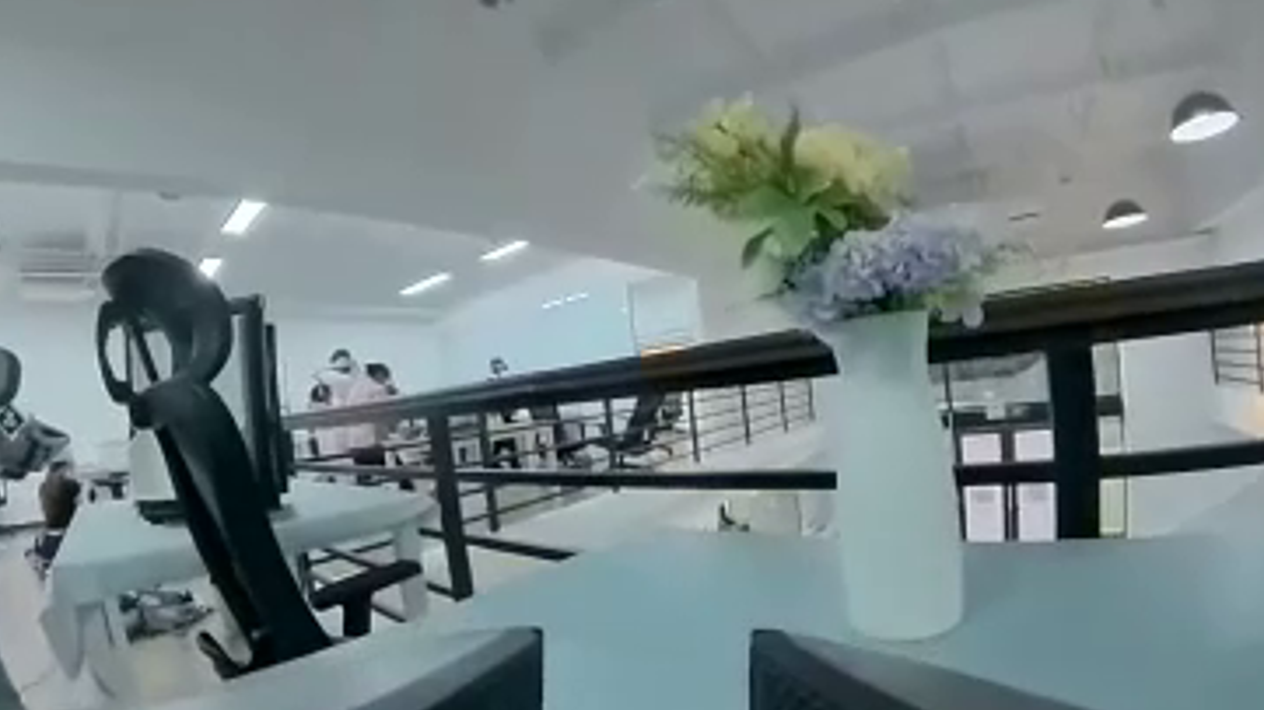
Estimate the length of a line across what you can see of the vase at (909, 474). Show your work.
True size ≈ 8.3 cm
Opposite edges: (837, 481), (949, 471)
Size in the image = √((949 − 837)² + (481 − 471)²) = 112 px
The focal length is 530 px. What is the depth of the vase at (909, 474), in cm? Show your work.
Depth = focal length × true size / size in the image = 530 × 8.3 / 112 = 39.3 cm
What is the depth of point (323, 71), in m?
2.437
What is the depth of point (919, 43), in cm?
358.5
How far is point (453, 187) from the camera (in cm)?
321.7
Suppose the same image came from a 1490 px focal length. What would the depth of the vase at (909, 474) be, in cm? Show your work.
Depth = focal length × true size / size in the image = 1490 × 8.3 / 112 = 110.4 cm
